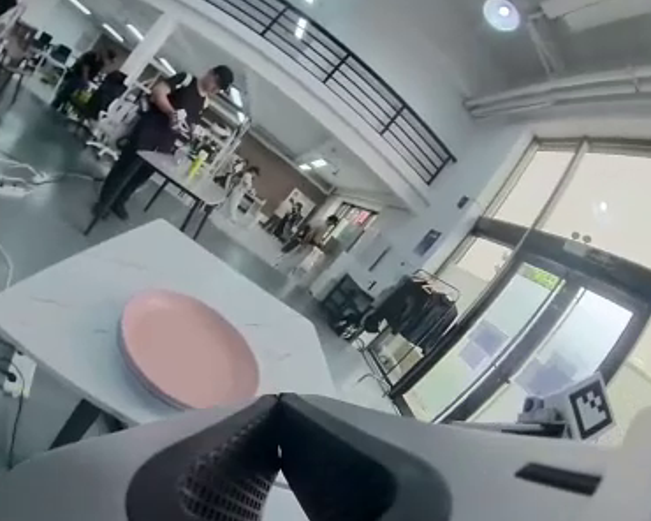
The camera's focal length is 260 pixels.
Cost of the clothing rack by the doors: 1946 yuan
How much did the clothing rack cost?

The clothing rack cost 1946 yuan.

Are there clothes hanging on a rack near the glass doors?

Yes, dark clothes

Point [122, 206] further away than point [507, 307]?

No.

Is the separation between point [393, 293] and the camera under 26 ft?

Yes.

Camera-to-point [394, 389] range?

10.6 ft.

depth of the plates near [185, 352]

1.3 ft.

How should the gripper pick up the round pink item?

Grip it gently by the rim and keep it level while lifting.

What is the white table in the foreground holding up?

A pink plate

